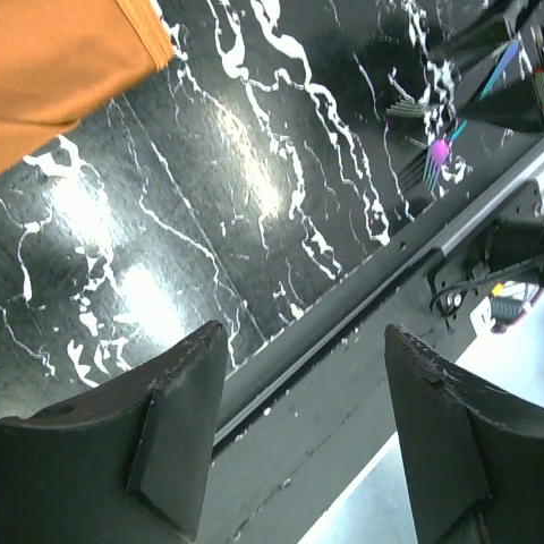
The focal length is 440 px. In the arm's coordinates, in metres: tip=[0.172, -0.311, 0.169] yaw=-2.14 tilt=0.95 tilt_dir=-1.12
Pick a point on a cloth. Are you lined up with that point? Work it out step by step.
Cloth: pixel (36, 62)
Where the gripper would land if lowered vertically: (160, 283)
Gap right in the picture ≈ -0.064 m
Gap up in the picture ≈ 0.113 m
Picture right, in the arm's axes = (cos(yaw), sin(yaw)) = (cos(-2.14), sin(-2.14)) = (-0.539, -0.842)
Picture up, in the arm's axes = (-sin(yaw), cos(yaw)) = (0.842, -0.539)
Move = gap right * picture right + gap up * picture up = -0.064 * (-0.539, -0.842) + 0.113 * (0.842, -0.539) = (0.130, -0.007) m
Goal = tip + move = (0.172, -0.311) + (0.130, -0.007) = (0.302, -0.318) m
Distance to move = sqrt(0.130^2 + (-0.007)^2) = 0.130 m
Lined up (within 0.02 m)? 0.130 >= 0.02, so no
